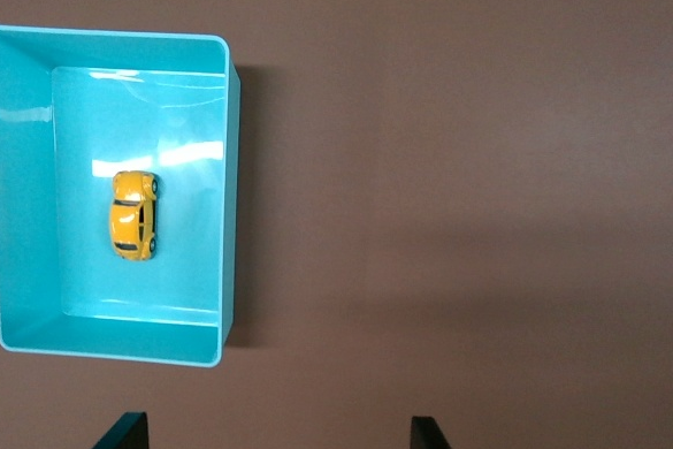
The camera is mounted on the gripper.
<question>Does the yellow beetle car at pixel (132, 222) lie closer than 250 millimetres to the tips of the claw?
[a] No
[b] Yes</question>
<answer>[a] No</answer>
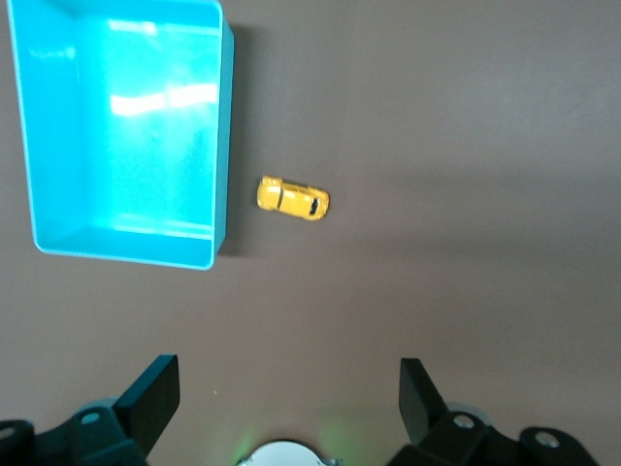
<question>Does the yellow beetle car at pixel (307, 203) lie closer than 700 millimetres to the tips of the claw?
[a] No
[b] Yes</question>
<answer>[b] Yes</answer>
